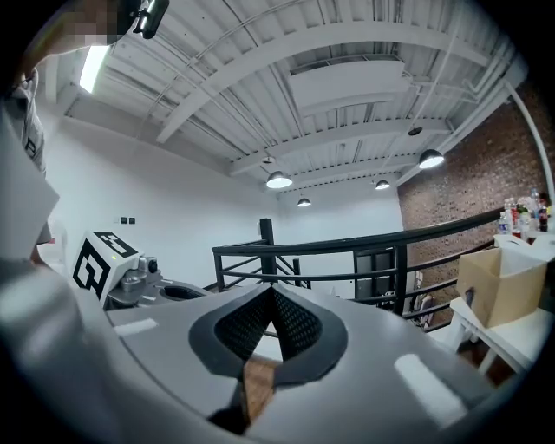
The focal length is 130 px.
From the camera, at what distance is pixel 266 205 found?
16.654 feet

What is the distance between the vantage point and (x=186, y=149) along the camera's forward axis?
2.113 meters

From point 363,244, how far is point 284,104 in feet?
7.328

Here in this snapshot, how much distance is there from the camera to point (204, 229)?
96.99 inches

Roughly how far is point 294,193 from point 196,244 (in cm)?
479.9

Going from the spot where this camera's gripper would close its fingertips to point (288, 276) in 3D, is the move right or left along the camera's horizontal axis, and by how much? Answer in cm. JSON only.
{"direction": "right", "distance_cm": 10.5}

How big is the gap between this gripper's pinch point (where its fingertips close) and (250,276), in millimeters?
995

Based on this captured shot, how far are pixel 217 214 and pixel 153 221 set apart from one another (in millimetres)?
1367

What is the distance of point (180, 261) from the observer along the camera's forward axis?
6.304 ft

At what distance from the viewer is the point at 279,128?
2243mm

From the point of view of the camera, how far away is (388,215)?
4429mm

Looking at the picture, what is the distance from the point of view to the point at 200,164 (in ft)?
8.004

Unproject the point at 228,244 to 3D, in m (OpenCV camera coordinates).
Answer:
(-1.111, 0.617, 3.050)

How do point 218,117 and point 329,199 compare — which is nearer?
point 218,117

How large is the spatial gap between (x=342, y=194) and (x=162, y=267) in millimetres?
6149

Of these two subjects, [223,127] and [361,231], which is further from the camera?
[361,231]

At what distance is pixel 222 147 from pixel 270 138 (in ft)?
3.550

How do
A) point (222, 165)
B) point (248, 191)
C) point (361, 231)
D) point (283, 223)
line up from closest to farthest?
point (222, 165)
point (248, 191)
point (361, 231)
point (283, 223)

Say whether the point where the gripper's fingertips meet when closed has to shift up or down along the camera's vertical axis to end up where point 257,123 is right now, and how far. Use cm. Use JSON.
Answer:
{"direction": "up", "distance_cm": 176.3}

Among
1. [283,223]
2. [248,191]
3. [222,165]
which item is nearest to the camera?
[222,165]

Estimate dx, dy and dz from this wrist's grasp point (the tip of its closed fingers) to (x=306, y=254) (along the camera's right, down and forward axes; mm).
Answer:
(216, 179, 713)

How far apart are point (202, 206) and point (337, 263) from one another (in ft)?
17.365

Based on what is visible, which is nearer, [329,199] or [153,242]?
[153,242]

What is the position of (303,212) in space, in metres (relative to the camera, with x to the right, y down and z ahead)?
(1.301, -0.266, 5.830)

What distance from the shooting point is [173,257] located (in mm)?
1822

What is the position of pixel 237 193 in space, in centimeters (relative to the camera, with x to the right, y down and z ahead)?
(-102.4, -68.9, 350.6)

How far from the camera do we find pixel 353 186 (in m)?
5.023
